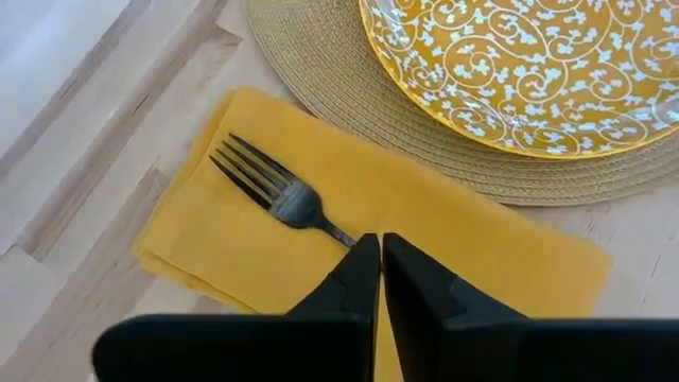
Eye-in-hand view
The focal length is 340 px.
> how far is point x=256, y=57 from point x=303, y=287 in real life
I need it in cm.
15.0 cm
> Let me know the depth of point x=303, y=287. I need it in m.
0.189 m
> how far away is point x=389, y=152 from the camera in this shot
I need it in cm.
19.9 cm
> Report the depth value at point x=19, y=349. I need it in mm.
191 mm
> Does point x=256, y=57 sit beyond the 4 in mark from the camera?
yes
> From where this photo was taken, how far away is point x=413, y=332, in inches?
2.7 in
